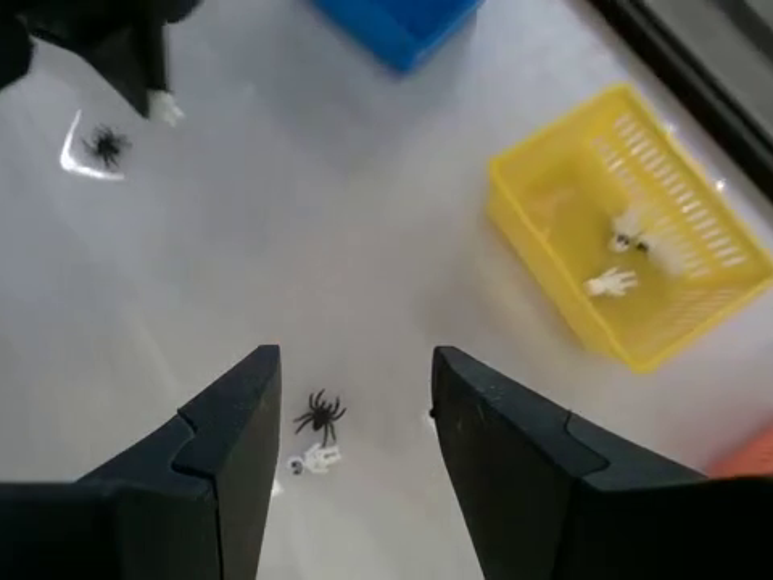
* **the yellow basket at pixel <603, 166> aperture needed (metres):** 0.115
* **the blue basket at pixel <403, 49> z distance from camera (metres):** 0.362
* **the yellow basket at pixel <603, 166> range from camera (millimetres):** 369
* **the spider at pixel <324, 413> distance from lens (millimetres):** 342
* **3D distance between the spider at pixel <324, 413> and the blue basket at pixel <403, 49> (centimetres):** 25.5
